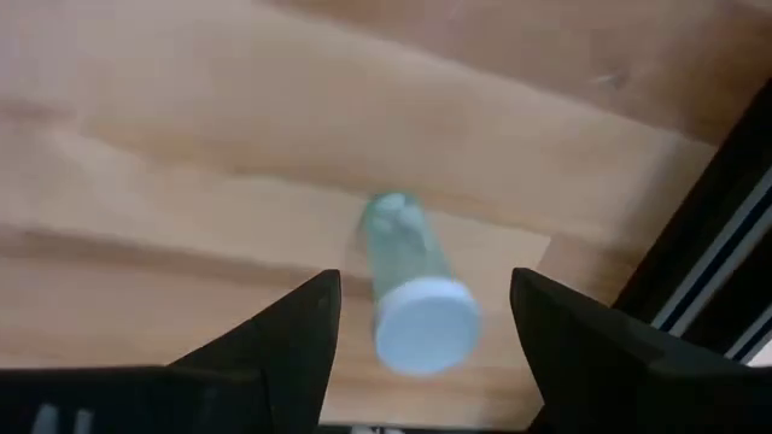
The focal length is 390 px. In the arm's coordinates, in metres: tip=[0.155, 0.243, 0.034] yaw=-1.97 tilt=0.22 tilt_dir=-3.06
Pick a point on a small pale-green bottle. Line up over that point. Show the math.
Small pale-green bottle: at (408, 283)
Going straight down, the gripper lands at: (432, 282)
Offset right in the image ≈ -0.008 m
Offset up in the image ≈ 0.010 m
Image right, in the arm's axes = (cos(yaw), sin(yaw)) = (cos(-1.97), sin(-1.97)) = (-0.389, -0.921)
Image up, in the arm's axes = (-sin(yaw), cos(yaw)) = (0.921, -0.389)
Move = offset right × image right + offset up × image up = -0.008 × (-0.389, -0.921) + 0.010 × (0.921, -0.389) = (0.012, 0.003) m
New position = tip + move = (0.155, 0.243) + (0.012, 0.003) = (0.167, 0.246) m
Length of the move = √(0.012² + 0.003²) = 0.012 m
Lined up already (within 0.02 m)? 0.012 < 0.02, so yes
